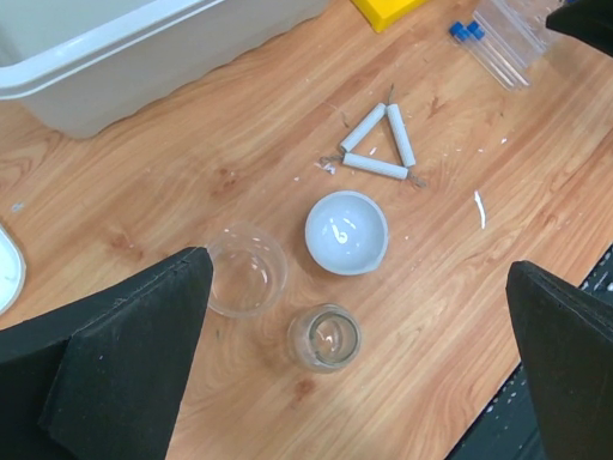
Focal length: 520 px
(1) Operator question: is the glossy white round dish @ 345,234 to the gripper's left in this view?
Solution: Yes
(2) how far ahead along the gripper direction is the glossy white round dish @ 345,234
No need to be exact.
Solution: 0.16 metres
